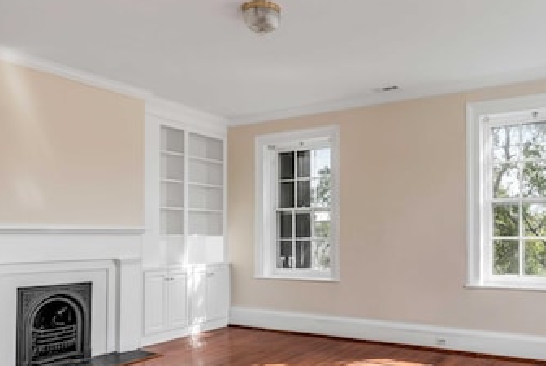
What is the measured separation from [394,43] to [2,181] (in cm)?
323

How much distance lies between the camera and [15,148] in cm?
423

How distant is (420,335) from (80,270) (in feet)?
10.7

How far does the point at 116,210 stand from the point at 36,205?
2.47 feet

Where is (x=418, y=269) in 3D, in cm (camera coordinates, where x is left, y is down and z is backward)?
(-146, 87, -473)

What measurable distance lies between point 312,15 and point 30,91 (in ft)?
8.18

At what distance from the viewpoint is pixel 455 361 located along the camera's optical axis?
4.11 meters

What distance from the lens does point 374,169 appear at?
16.9 feet

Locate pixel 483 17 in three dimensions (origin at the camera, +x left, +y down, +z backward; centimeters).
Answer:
(-142, -110, -328)

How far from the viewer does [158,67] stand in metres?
4.52

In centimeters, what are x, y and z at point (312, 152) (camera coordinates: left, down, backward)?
(-49, -35, -582)

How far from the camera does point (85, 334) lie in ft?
14.9

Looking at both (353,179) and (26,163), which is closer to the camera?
(26,163)

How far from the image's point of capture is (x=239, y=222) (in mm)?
6189

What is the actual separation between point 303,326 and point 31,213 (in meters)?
2.94

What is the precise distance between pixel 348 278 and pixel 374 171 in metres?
1.19

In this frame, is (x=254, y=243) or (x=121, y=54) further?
(x=254, y=243)

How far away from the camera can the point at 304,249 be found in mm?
5777

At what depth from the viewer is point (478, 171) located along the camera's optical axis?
450 cm

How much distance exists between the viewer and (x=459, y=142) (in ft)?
15.1

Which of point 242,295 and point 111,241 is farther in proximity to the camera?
point 242,295
